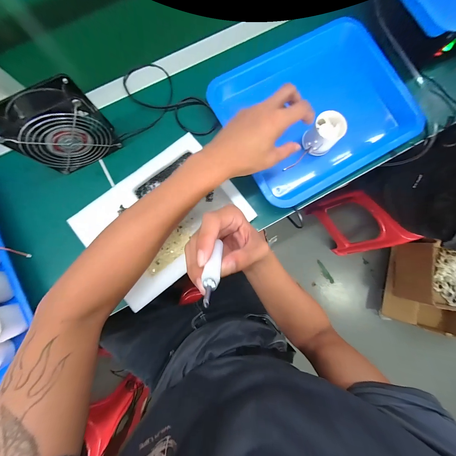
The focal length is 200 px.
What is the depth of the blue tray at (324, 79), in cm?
36.6
